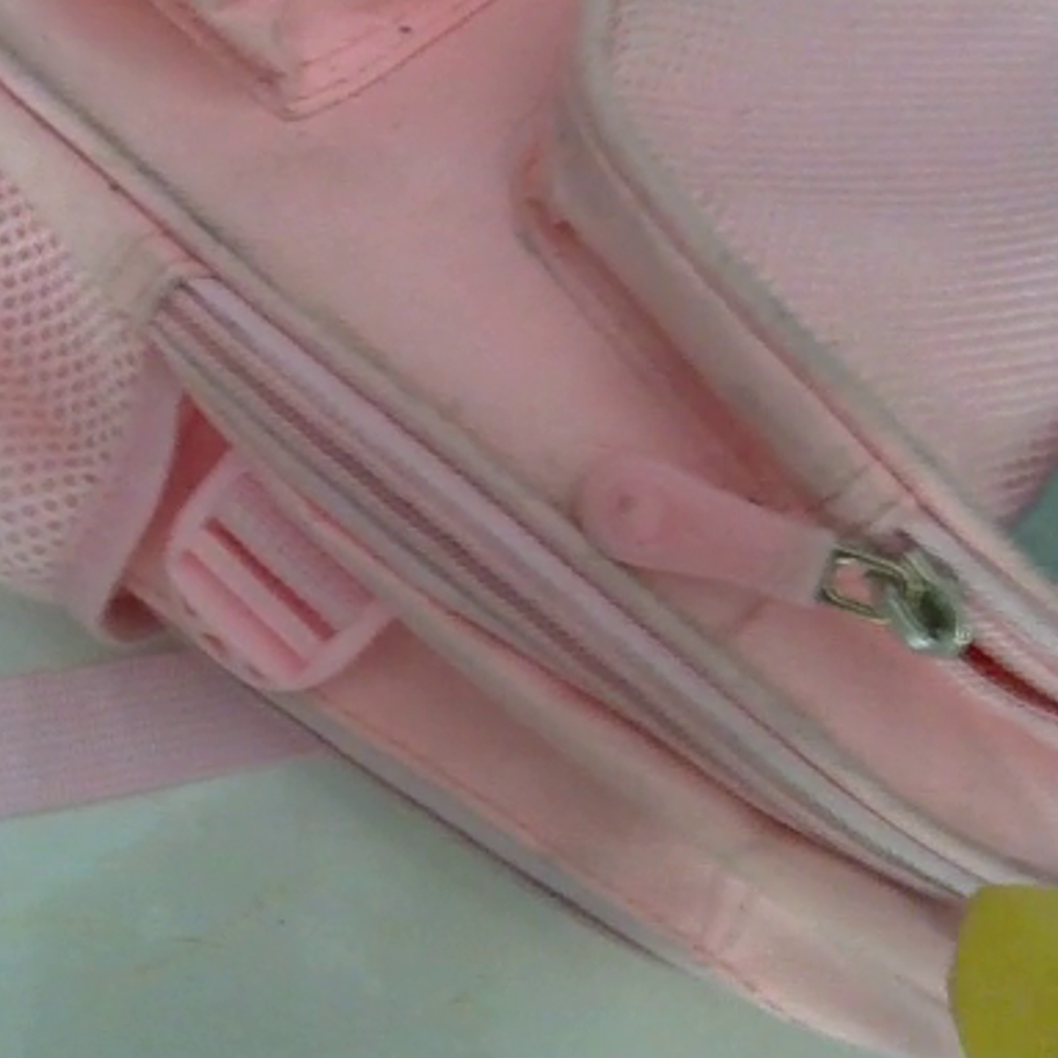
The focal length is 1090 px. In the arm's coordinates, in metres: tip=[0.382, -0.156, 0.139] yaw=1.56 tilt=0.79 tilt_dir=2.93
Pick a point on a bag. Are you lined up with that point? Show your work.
Bag: at (788, 294)
Going straight down, the gripper lands at: (326, 922)
Offset right in the picture ≈ 0.044 m
Offset up in the picture ≈ 0.072 m
Picture right, in the arm's axes = (cos(yaw), sin(yaw)) = (cos(1.56), sin(1.56)) = (0.011, 1.000)
Picture up, in the arm's axes = (-sin(yaw), cos(yaw)) = (-1.000, 0.011)
Move = offset right × picture right + offset up × picture up = 0.044 × (0.011, 1.000) + 0.072 × (-1.000, 0.011) = (-0.072, 0.045) m
New position = tip + move = (0.382, -0.156) + (-0.072, 0.045) = (0.310, -0.111) m
Distance to move = √((-0.072)² + 0.045²) = 0.085 m
Lined up (within 0.02 m)? 0.085 ≥ 0.02, so no
